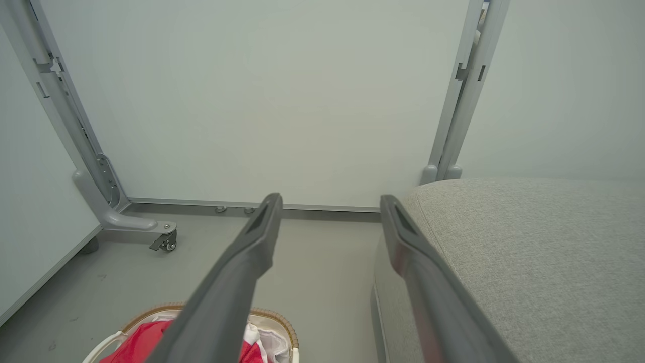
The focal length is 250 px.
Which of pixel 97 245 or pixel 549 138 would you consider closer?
pixel 549 138

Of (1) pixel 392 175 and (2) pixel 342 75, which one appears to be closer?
(2) pixel 342 75

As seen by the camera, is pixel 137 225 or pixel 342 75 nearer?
pixel 342 75

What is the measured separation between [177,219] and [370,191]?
26.05 inches

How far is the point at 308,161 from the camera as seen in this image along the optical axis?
70.9cm

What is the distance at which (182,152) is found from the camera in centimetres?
70.9

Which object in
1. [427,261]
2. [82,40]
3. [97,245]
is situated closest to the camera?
[427,261]

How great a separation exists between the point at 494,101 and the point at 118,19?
0.91 meters

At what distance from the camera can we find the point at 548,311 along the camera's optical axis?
21.5 cm

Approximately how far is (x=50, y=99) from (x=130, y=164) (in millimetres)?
251

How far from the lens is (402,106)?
620 millimetres

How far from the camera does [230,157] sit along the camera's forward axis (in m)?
0.71

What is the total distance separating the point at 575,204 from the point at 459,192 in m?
0.15

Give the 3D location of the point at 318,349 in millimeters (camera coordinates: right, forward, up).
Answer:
(-7, 505, -346)

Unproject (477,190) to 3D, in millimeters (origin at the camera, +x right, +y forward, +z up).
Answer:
(245, 383, -13)

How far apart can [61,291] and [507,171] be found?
4.107ft

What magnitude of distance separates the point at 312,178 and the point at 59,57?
71.5 centimetres

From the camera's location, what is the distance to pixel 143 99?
2.071 feet

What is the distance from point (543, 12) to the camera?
49.7 centimetres

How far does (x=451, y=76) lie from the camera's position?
0.58 metres

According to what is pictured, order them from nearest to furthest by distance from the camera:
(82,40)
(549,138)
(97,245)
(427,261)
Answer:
(427,261)
(82,40)
(549,138)
(97,245)

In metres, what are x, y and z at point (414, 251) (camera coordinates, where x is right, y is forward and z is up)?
(0.029, 0.077, -0.022)

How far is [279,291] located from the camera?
61.6 cm
